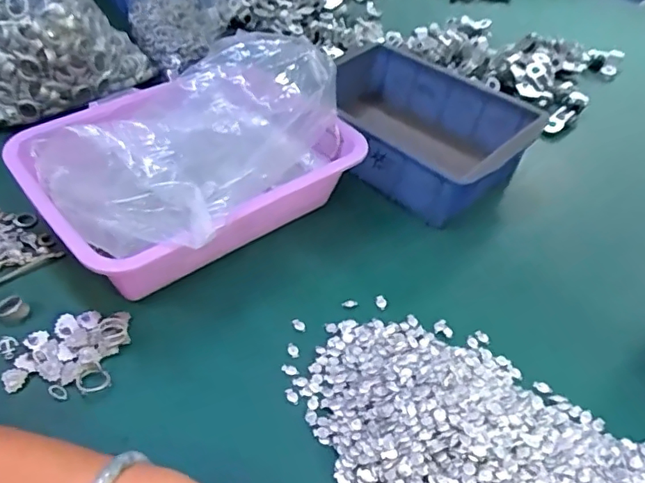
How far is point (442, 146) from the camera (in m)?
0.599
